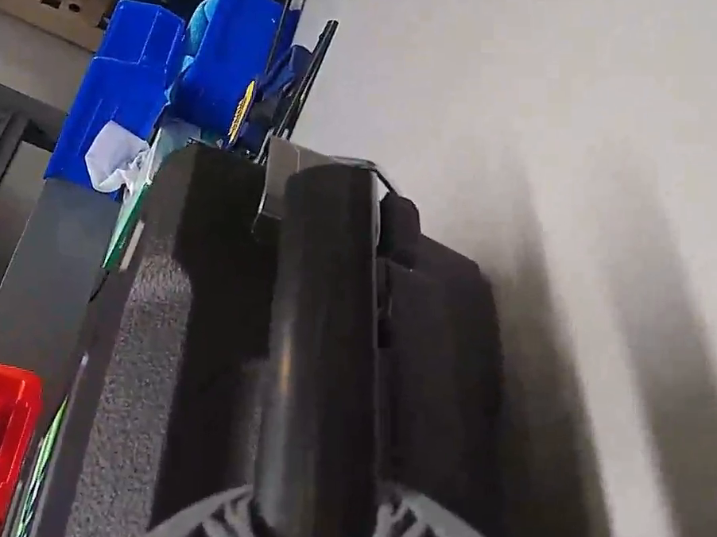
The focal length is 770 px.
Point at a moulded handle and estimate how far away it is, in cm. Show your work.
Position in the image: (313, 355)
Opposite edges: (258, 433), (377, 433)
Apparent span = 377 - 258 = 119 px
Physical span: about 2.0 cm
Depth = focal length * physical span / apparent span = 770 * 2.0 / 119 = 12.9 cm
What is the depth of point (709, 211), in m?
0.182
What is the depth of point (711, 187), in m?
0.184
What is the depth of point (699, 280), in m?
0.177
